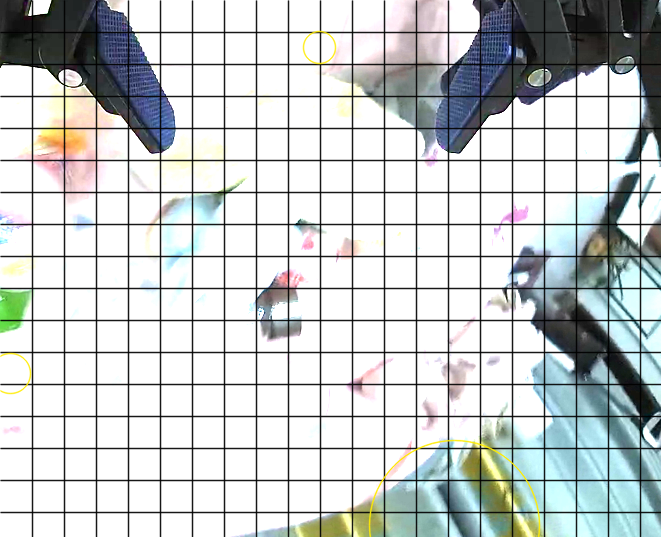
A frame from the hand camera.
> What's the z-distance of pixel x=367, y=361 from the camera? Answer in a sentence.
I'd say 53.5 cm.
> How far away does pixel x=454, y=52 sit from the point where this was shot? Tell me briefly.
Somewhere near 24.2 cm.
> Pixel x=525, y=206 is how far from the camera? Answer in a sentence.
That's 43.0 cm.
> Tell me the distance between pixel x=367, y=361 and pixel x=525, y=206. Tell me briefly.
Best guess: 33.3 cm.
